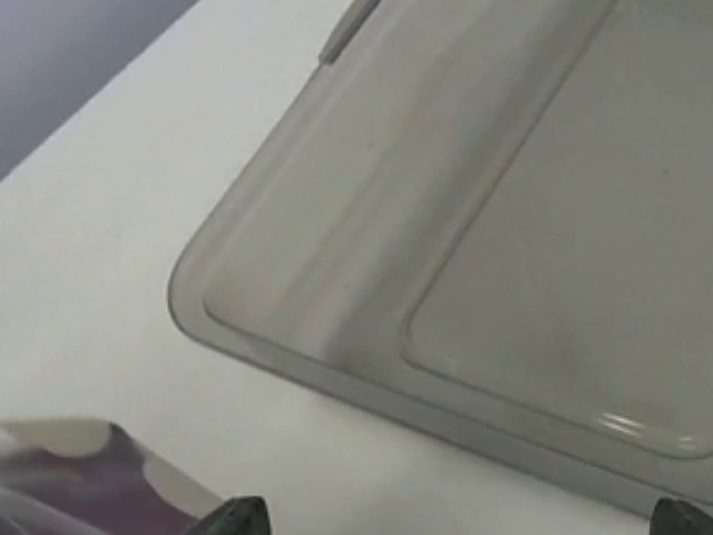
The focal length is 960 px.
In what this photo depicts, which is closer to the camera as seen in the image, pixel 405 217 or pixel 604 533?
pixel 604 533

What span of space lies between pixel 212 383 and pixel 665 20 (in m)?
0.34

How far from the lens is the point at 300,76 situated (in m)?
0.67

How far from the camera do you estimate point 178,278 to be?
0.45m

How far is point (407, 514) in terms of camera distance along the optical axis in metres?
0.43

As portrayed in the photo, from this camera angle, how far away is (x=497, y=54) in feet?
1.97

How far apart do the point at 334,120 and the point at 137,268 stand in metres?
0.18

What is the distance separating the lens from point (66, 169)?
707mm

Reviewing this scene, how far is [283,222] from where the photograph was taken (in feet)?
1.60

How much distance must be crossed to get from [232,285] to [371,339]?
0.08m

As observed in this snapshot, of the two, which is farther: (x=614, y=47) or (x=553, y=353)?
(x=614, y=47)

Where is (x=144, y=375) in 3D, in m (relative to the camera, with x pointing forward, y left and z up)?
(0.551, 0.119, -0.062)

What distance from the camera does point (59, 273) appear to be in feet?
2.09

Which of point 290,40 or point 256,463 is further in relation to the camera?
point 290,40

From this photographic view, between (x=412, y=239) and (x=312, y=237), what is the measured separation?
0.201 ft

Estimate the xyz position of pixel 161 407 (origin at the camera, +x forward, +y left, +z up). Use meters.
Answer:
(0.531, 0.106, -0.077)

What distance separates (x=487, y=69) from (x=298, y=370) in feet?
0.92

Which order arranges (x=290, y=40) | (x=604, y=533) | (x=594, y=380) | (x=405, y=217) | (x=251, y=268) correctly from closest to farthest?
(x=604, y=533) → (x=594, y=380) → (x=251, y=268) → (x=405, y=217) → (x=290, y=40)

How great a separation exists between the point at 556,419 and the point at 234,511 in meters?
0.32

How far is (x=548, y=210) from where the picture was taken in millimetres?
510

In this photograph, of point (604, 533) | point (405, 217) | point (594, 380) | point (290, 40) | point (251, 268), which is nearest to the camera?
point (604, 533)

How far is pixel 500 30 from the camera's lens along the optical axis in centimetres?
59.6

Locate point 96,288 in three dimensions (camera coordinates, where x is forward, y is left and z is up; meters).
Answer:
(0.615, 0.160, -0.015)
